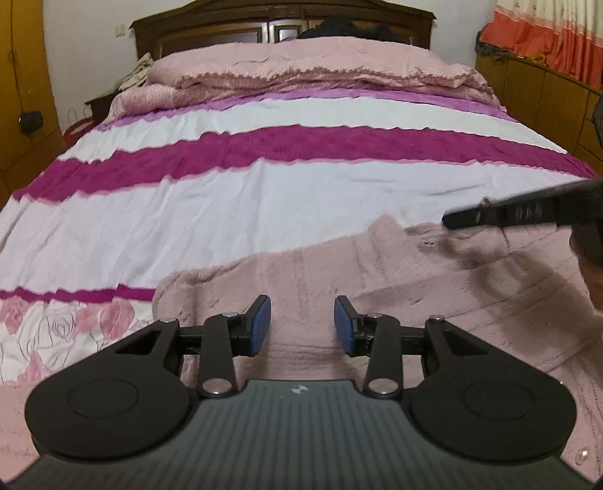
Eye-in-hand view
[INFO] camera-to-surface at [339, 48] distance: 112.6 cm
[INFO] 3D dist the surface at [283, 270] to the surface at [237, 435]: 17.8 cm
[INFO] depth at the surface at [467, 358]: 6.3 cm
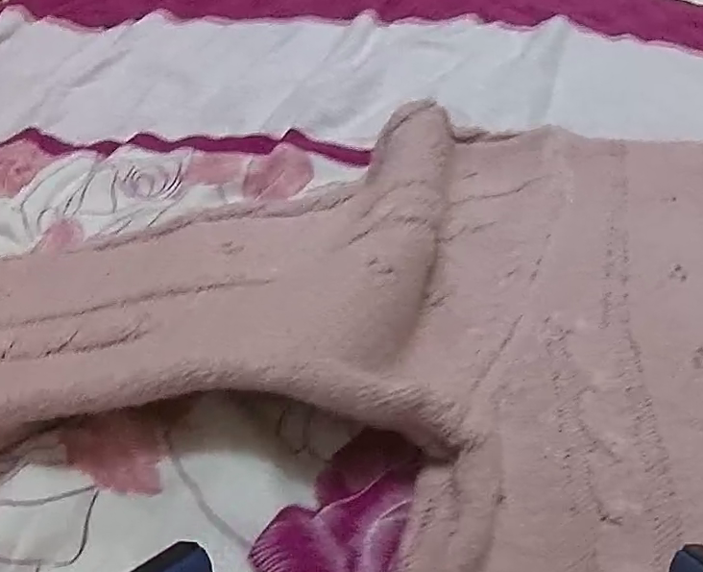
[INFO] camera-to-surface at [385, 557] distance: 18.4 cm
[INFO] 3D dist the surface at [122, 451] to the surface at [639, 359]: 16.8 cm
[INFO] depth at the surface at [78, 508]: 18.9 cm
